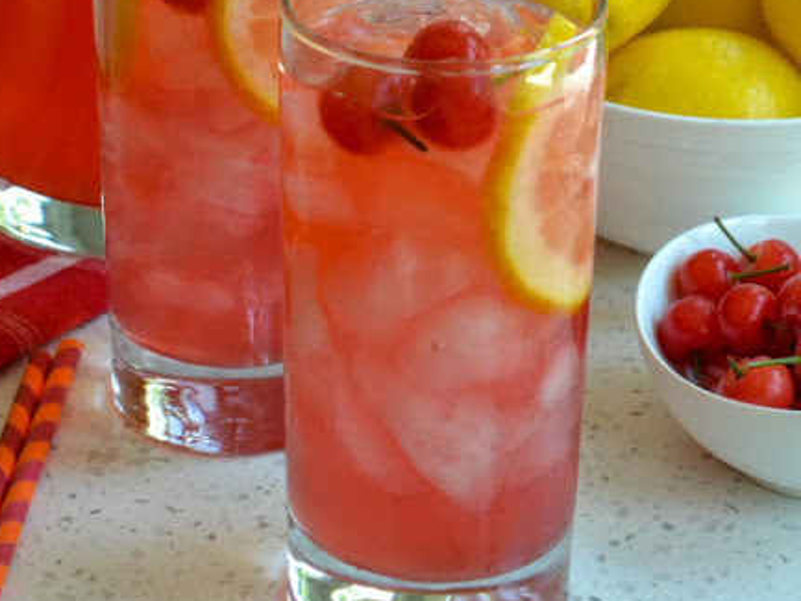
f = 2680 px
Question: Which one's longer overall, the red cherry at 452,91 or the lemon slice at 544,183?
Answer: the lemon slice

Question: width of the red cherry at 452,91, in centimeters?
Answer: Probably around 1.6 cm.

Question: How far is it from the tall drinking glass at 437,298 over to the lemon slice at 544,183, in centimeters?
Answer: That's roughly 3.4 cm.

